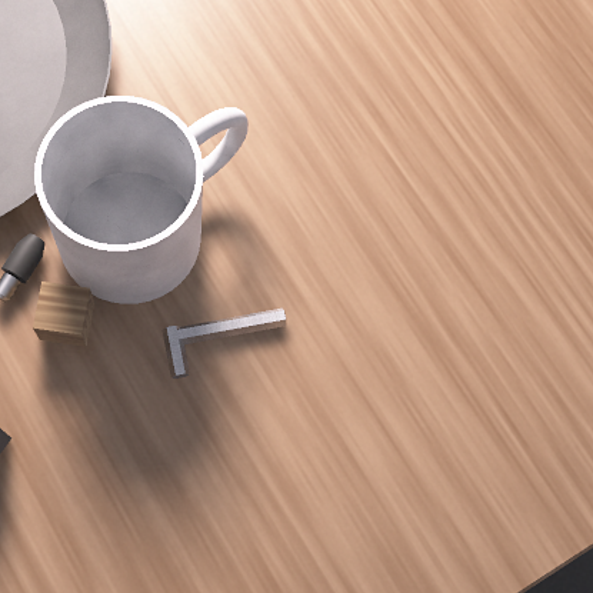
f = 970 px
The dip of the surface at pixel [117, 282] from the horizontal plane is 90 degrees.
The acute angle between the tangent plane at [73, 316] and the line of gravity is 90 degrees.
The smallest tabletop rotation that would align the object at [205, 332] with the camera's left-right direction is 13 degrees.
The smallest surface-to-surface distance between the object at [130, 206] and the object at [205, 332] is 0.02 metres.
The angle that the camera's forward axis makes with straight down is 18 degrees.
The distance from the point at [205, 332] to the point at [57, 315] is 0.07 metres.
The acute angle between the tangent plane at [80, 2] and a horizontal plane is 24 degrees.
